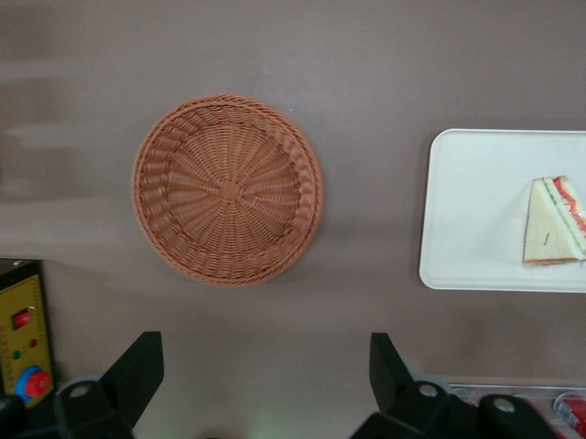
distance from camera to the sandwich ... 56.5 cm
sensor-to-pixel column 119, row 342 distance ... 66.0 cm
camera-to-whole basket distance ... 57.9 cm
est. distance pixel column 456, row 306 to the tray at column 468, row 229 ... 14.0 cm
